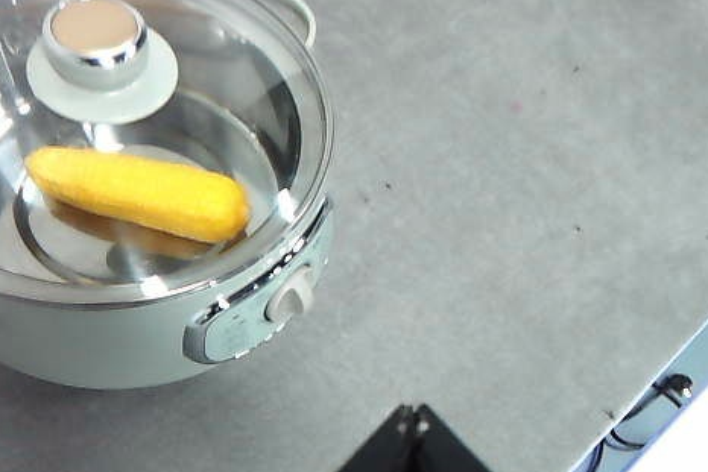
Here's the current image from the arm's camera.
Any idea how far the corn seen at (186, 201) is from the lid seen at (169, 64)? 7.9 centimeters
Looking at the picture, what's the actual width of the corn seen at (186, 201)? 3.9 centimeters
I need the length of the corn seen at (186, 201). 13.4 centimeters
Estimate the distance from the camera to the corn seen at (186, 201). 39.9 centimeters
